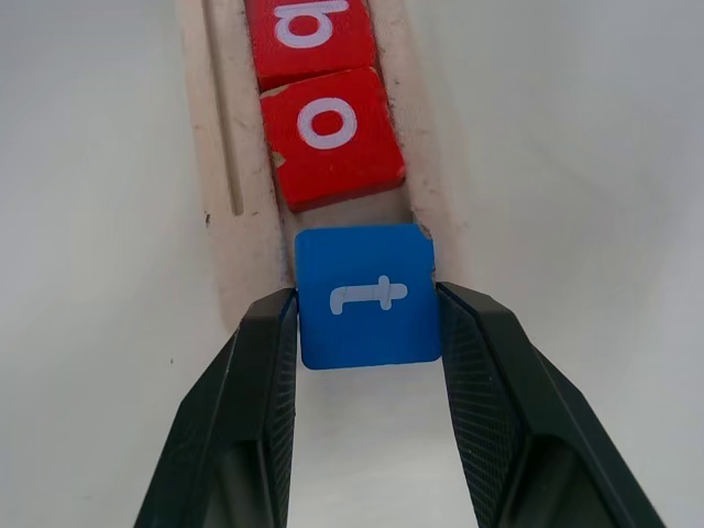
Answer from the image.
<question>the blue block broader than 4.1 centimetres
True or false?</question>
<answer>false</answer>
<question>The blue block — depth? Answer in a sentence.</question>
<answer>The camera depth at the blue block is 9.4 centimetres.</answer>
